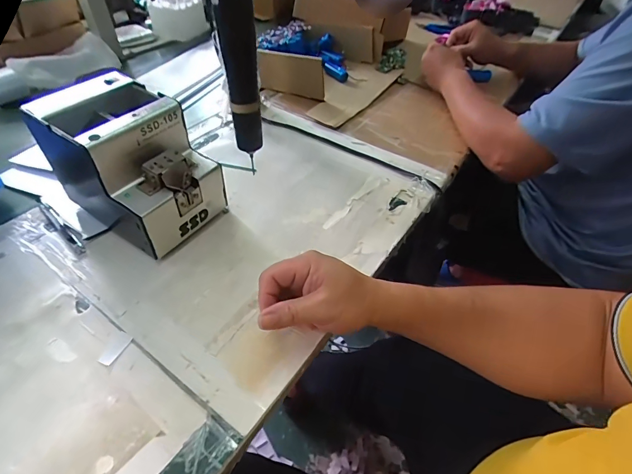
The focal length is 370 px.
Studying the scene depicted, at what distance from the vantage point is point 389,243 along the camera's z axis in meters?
0.489

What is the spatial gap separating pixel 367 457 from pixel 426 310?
775 millimetres

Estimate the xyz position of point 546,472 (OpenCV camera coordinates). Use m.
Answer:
(0.173, 0.176, 0.275)

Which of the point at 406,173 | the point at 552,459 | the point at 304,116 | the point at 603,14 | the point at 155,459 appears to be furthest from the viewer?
the point at 603,14

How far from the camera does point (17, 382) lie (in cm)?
35.0

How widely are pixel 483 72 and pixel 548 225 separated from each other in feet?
1.245

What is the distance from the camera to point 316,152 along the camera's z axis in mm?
628

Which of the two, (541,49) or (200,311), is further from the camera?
(541,49)

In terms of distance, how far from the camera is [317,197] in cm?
55.1

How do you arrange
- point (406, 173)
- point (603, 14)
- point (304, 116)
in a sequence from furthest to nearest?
point (603, 14) → point (304, 116) → point (406, 173)

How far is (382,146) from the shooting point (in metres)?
0.644

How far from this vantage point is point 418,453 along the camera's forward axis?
1.756 ft

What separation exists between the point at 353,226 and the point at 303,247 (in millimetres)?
77

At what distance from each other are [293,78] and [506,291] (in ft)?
1.904

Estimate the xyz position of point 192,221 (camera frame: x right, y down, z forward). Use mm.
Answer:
(-161, -20, 478)

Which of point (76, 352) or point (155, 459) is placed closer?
point (155, 459)

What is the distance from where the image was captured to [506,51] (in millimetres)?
821

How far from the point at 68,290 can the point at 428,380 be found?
0.493m

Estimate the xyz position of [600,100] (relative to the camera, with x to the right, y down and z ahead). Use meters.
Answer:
(0.377, -0.181, 0.486)

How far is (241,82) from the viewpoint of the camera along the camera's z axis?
1.358 ft

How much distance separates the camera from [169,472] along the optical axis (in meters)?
0.307

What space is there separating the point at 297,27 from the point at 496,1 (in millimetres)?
564

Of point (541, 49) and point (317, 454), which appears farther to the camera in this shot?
point (317, 454)
